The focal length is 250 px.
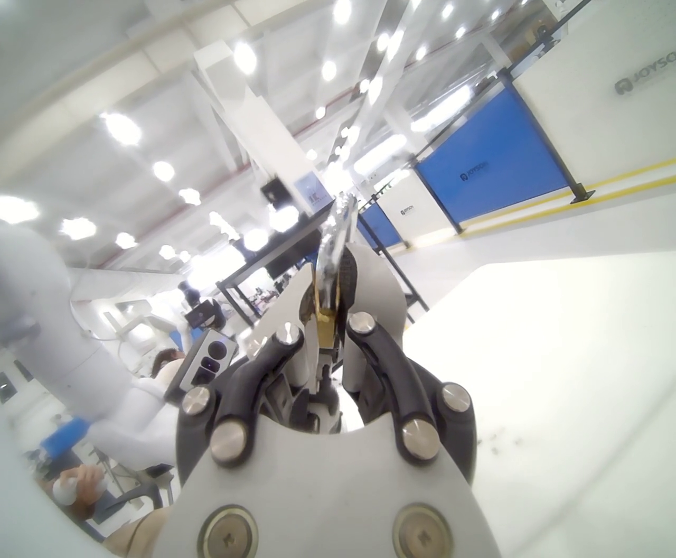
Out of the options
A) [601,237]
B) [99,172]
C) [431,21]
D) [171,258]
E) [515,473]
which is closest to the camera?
[515,473]

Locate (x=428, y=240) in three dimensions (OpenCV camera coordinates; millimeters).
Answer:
(1473, -458, 3999)

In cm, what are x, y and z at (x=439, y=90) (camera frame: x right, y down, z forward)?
(229.7, -390.5, 537.9)

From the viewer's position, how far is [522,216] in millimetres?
2365

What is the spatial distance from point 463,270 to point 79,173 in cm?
481.7

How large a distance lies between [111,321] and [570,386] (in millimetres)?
5977

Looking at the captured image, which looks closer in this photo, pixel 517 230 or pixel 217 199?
pixel 517 230

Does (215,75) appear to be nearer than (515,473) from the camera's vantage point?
No

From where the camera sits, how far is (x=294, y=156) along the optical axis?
3.276 m

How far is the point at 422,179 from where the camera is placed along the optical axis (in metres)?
3.248

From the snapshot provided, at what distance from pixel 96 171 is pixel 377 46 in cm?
479.2

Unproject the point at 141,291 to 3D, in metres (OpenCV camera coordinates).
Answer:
(-3.994, 0.459, 5.134)

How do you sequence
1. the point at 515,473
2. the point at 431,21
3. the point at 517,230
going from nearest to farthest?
the point at 515,473 → the point at 517,230 → the point at 431,21

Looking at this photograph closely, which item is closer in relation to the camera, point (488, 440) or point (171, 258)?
point (488, 440)

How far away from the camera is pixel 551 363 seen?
32.0 centimetres

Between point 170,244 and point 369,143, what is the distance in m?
4.997

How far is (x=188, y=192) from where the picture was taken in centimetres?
477.2

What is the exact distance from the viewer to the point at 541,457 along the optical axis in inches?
9.32

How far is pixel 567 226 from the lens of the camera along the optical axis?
1.713 metres

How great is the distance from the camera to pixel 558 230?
5.805 feet

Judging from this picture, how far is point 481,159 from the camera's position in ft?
7.941

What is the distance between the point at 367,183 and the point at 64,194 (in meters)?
5.164

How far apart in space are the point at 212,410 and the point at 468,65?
7.176 m
